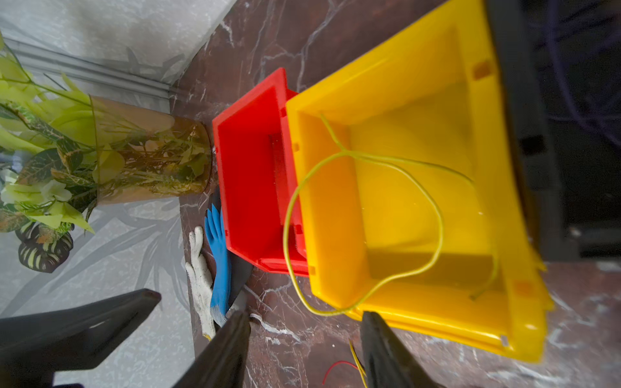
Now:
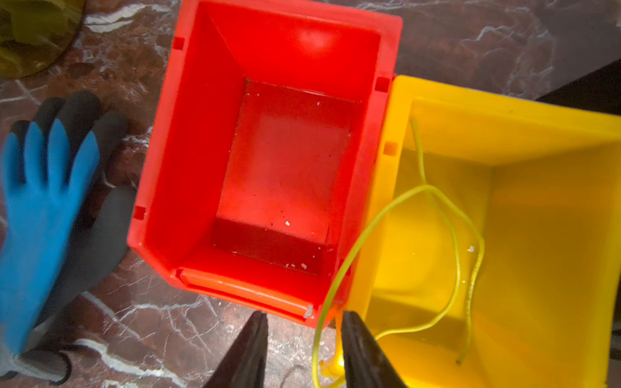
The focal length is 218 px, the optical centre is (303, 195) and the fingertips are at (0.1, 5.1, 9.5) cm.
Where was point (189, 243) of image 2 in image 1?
[264, 244]
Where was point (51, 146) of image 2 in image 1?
[213, 217]
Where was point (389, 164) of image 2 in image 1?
[298, 156]
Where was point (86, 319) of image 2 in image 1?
[250, 302]
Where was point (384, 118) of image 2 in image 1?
[289, 131]
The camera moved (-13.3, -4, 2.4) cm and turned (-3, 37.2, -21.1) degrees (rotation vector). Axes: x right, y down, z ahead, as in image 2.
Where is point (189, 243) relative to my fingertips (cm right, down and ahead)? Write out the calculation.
Match in image 1: (264, 244)
Lens distortion: small
Corrected for the turn = (264, 244) rotated by (3, -37.2, 21.1) degrees = (48, 192)
Parallax in x = 48 − 189 = -141 px
Pixels from centre = 48 − 303 = -255 px
Depth = (focal length × move right − pixels from centre × move ahead) ÷ parallax = (218 × (-13.3) − (-255) × 2.4) ÷ (-141) = (-2899.4 − (-612)) ÷ (-141) = -2287.4 ÷ (-141) = 16.2 cm
Right of the camera ≈ -8.5 cm
Down from the camera ≈ 3.3 cm
From the fingertips = (right, down, depth) − fingertips = (-8.5, 3.3, 16.2) − (0.1, 5.1, 9.5) = (-8.6, -1.8, 6.7) cm
Is that point where the fingertips would close? no
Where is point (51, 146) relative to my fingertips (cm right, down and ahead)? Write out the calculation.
Match in image 1: (213, 217)
Lens distortion: small
Corrected for the turn = (213, 217) rotated by (3, -37.2, 21.1) degrees = (-66, 115)
Parallax in x = -66 − 51 = -117 px
Pixels from centre = -66 − 303 = -369 px
Depth = (focal length × move right − pixels from centre × move ahead) ÷ parallax = (218 × (-13.3) − (-369) × 2.4) ÷ (-117) = (-2899.4 − (-885.6)) ÷ (-117) = -2013.8 ÷ (-117) = 17.2 cm
Right of the camera ≈ -19.9 cm
Down from the camera ≈ -3.6 cm
From the fingertips = (right, down, depth) − fingertips = (-19.9, -3.6, 17.2) − (0.1, 5.1, 9.5) = (-20.0, -8.7, 7.7) cm
Is that point where the fingertips would close? no
